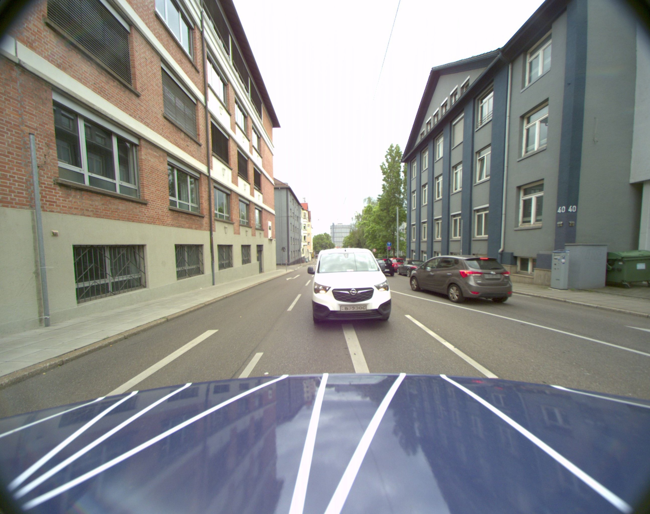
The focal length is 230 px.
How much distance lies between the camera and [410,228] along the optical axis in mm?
28238

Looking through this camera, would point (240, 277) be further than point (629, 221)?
Yes

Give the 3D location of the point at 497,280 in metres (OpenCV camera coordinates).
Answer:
(4.67, 0.58, 6.22)

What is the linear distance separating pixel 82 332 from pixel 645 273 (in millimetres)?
18229

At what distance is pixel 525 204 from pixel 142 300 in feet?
64.0

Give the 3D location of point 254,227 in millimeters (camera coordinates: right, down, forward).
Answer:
(-6466, -2858, 20618)

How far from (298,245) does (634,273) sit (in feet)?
155

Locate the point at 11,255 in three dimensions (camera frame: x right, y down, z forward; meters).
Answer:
(-6.48, -0.09, 4.70)

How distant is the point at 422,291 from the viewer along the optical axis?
9330 millimetres

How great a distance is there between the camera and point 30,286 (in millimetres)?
4991

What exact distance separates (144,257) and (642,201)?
65.2 ft

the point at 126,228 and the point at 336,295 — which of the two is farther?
the point at 126,228

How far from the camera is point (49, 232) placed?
17.5 feet

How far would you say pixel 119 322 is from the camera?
606 centimetres

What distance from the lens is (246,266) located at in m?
18.4

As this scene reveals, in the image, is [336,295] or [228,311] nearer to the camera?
[336,295]

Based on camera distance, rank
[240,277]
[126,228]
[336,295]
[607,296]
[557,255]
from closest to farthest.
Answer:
[336,295], [126,228], [607,296], [557,255], [240,277]

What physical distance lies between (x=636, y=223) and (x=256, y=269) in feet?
75.0

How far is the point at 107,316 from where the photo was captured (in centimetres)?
655

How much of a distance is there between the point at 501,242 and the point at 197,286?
17116mm

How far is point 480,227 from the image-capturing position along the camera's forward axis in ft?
54.3

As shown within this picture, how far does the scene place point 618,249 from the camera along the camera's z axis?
32.8ft

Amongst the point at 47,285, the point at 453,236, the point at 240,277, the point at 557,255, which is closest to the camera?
the point at 47,285
